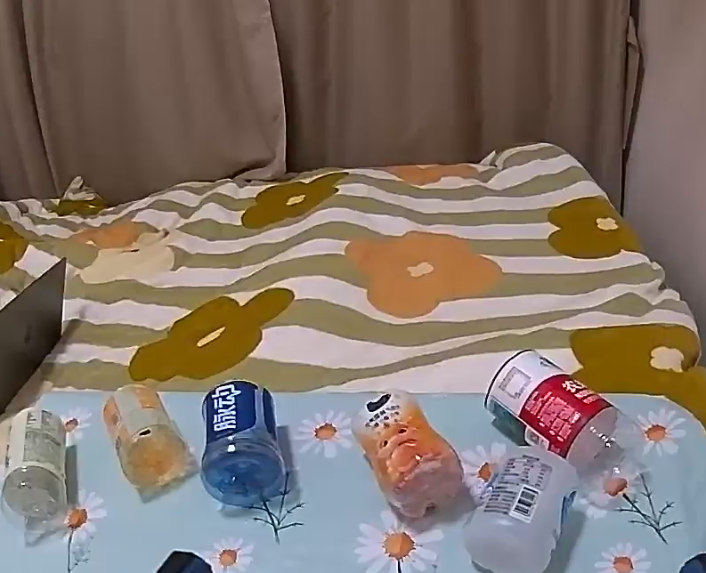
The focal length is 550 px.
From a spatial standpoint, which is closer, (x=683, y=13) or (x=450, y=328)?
(x=450, y=328)

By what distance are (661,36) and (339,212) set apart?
900 mm

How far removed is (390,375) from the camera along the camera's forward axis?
2.276 ft

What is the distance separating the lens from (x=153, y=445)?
0.41 meters

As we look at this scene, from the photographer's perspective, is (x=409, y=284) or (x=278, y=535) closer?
(x=278, y=535)

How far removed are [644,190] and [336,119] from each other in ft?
2.92

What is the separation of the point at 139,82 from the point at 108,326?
0.85m

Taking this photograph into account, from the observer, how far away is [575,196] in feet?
3.87

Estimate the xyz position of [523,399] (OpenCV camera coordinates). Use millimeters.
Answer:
(130, 85, 400)

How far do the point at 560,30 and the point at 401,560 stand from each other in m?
1.50

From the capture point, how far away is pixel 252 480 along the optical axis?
0.39 metres

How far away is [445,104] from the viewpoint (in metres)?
1.53

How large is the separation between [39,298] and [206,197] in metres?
0.64

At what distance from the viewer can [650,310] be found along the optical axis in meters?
0.76

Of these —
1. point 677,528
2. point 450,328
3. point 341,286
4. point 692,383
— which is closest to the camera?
point 677,528

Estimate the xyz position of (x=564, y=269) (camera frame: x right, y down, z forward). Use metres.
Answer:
(0.383, -0.041, 0.953)

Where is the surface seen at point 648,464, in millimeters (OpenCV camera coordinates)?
(240, 138, 381)

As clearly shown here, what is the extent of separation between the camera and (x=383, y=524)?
374 millimetres

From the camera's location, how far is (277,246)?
1155 millimetres

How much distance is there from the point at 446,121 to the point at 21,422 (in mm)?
1397

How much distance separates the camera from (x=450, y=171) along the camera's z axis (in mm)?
1468

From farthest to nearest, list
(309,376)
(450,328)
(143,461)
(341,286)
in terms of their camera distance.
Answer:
(341,286) → (450,328) → (309,376) → (143,461)

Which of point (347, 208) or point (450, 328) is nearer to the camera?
point (450, 328)
